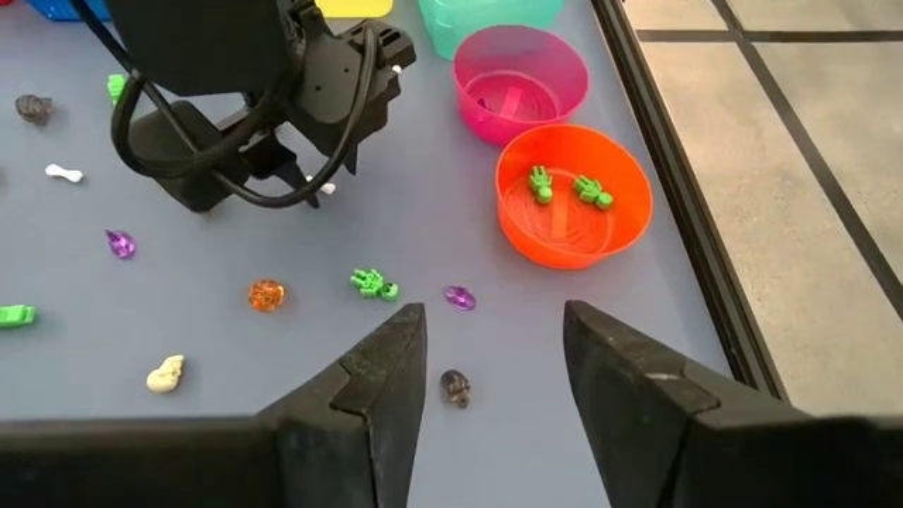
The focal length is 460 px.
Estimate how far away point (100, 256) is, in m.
0.33
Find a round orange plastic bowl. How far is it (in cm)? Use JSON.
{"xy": [566, 233], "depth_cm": 36.8}
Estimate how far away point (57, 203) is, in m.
0.34
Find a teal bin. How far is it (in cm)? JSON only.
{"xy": [449, 27], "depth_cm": 41.3}
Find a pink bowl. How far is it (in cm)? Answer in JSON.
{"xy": [522, 76], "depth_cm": 44.3}
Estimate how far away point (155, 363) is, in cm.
29.6
